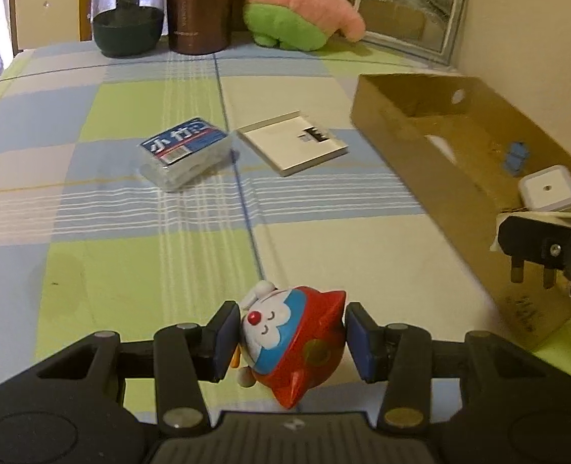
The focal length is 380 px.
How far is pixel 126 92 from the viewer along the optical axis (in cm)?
44.6

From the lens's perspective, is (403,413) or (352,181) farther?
(352,181)

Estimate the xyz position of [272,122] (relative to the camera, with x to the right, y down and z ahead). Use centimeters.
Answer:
(-1.6, -12.5, 41.8)

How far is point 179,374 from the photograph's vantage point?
7.8 cm

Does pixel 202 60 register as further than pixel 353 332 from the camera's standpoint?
Yes

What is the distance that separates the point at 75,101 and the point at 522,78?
0.67 meters

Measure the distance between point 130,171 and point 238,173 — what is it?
0.11m

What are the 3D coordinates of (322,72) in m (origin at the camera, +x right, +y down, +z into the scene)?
(0.056, -0.244, 0.538)

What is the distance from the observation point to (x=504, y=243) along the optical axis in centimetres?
15.8

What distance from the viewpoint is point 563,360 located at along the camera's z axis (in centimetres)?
24.0

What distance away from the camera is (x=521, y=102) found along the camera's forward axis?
0.50 meters

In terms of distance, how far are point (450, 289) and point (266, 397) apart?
0.17 metres

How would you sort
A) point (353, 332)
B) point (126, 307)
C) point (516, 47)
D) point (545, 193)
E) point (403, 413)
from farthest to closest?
point (516, 47) → point (545, 193) → point (126, 307) → point (353, 332) → point (403, 413)

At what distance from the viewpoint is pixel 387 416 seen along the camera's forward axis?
0.203ft

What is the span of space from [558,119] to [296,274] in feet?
1.53

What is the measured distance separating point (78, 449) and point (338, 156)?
374mm

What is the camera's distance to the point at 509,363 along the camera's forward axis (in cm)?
7.8

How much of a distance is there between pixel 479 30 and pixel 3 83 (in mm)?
830

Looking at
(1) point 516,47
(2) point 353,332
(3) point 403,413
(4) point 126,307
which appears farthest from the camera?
(1) point 516,47

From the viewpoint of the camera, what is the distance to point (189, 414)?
0.06 metres

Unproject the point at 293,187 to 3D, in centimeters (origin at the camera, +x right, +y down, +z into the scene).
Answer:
(0.7, -4.1, 35.0)

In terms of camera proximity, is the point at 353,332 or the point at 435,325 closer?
the point at 353,332

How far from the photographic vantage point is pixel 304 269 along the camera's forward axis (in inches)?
11.35
